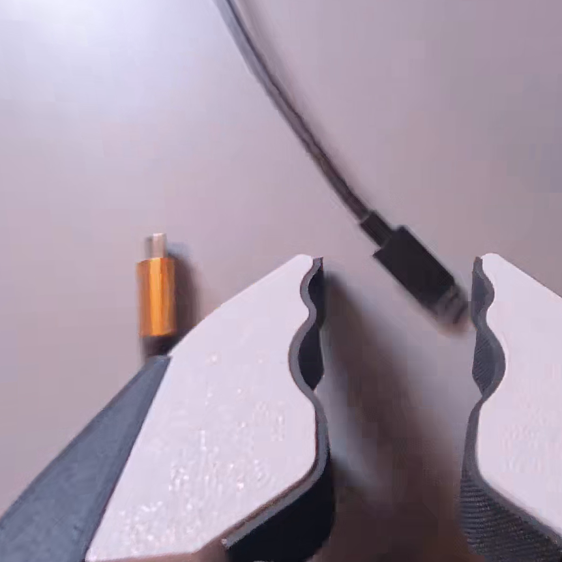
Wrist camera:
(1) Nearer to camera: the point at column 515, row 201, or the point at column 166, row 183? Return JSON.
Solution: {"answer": "point at column 515, row 201"}
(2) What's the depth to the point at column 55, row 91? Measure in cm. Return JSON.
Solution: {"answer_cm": 17}
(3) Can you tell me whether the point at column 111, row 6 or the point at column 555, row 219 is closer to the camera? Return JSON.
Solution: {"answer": "point at column 555, row 219"}
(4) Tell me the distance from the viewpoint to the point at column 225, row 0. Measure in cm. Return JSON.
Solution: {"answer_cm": 16}
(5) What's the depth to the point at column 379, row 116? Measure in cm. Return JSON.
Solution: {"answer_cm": 15}
